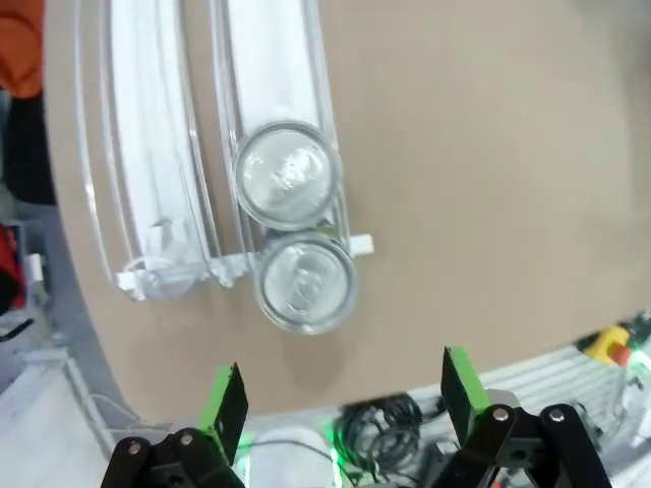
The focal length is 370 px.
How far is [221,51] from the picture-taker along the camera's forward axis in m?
0.277

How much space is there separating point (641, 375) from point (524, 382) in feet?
1.070

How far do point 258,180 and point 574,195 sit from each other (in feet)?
1.199

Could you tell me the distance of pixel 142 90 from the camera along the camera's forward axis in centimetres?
27.6

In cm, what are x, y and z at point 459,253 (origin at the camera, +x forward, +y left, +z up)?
(35.9, -12.8, 1.0)

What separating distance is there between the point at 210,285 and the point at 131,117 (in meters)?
0.176

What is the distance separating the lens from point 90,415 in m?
1.327

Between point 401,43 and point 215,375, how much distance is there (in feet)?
1.249

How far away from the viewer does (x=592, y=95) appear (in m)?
0.326

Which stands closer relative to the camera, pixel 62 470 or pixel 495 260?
pixel 495 260

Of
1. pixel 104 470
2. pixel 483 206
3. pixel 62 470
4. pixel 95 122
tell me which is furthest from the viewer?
pixel 104 470

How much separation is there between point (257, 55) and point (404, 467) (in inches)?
25.85

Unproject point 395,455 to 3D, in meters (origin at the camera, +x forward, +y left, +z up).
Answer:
(0.558, -0.105, -0.326)

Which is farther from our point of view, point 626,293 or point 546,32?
point 626,293

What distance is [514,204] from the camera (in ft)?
1.153

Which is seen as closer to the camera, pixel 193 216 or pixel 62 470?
pixel 193 216

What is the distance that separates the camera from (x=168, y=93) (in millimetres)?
280

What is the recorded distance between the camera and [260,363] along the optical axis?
367 millimetres

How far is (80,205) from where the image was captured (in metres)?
0.300

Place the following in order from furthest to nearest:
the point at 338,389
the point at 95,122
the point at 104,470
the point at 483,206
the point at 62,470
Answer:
the point at 104,470 > the point at 62,470 > the point at 338,389 > the point at 483,206 > the point at 95,122

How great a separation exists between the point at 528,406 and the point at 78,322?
156.0 centimetres

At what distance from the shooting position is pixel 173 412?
0.373 meters

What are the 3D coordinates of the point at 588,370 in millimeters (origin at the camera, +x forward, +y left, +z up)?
(615, -532, -223)
